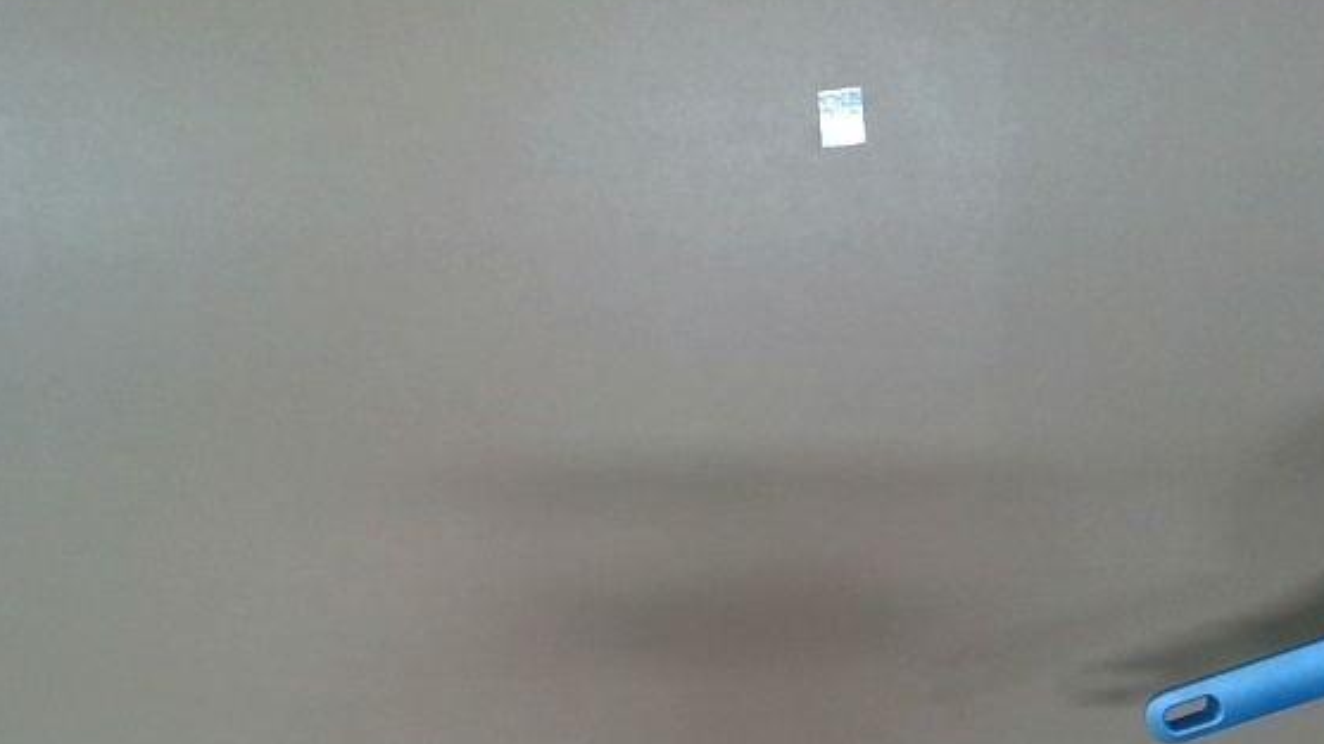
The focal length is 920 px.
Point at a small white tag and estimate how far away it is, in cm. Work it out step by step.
Pixel: (842, 108)
Edges: (839, 88), (844, 147)
Size in the image = √((844 - 839)² + (147 - 88)²) = 59 px
Physical size ≈ 3.2 cm
Distance from the camera = focal length × physical size / size in the image = 920 × 3.2 / 59 = 49.9 cm
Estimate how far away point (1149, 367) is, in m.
0.53
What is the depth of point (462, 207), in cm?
55.2
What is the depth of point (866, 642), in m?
0.58
